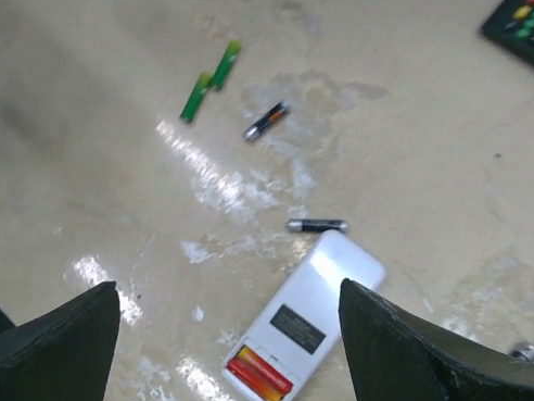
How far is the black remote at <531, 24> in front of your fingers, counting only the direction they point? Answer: 0.244 m.
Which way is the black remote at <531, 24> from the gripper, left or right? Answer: Right.
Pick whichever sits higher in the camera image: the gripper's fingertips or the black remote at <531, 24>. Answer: The black remote at <531, 24>.
